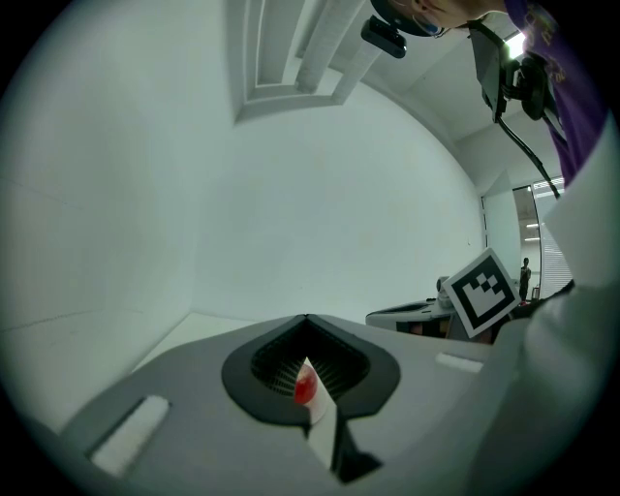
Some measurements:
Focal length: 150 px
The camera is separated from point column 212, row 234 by 48 centimeters.
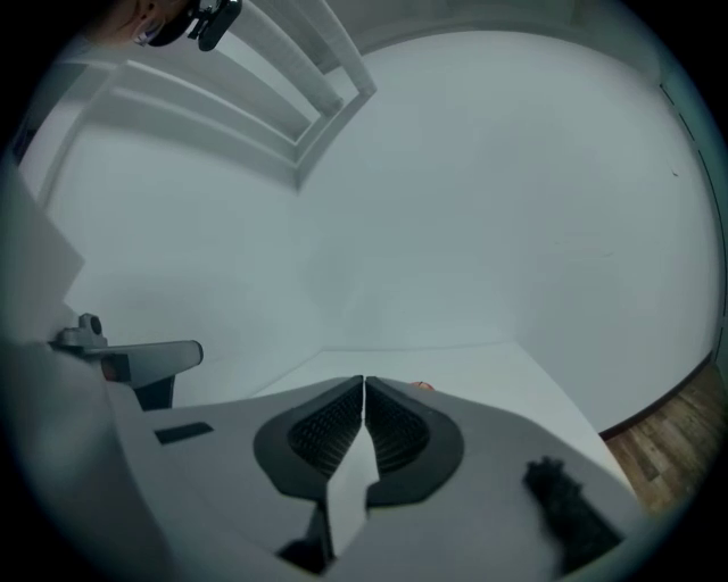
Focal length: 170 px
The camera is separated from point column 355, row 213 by 67 centimeters.
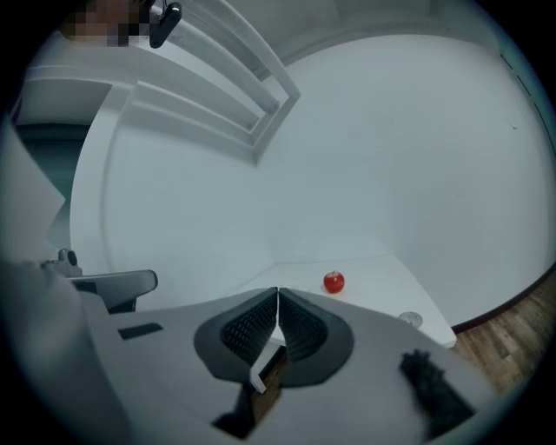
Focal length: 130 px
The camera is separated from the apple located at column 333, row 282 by 43 centimeters.
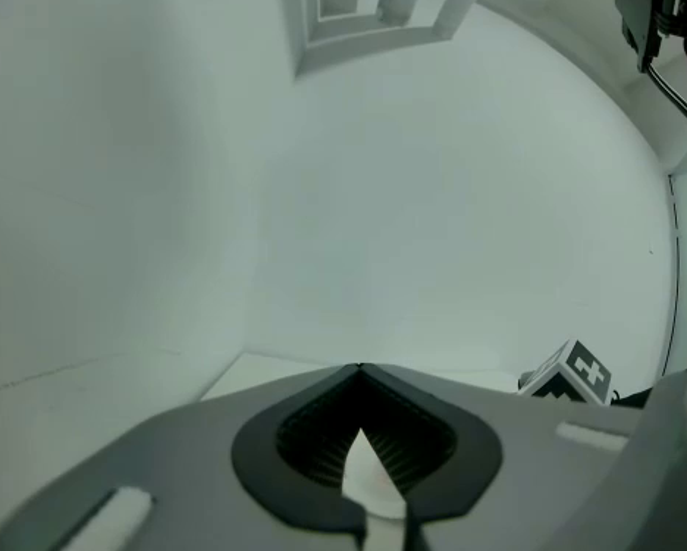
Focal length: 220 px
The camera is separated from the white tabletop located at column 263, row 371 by 49 centimeters.
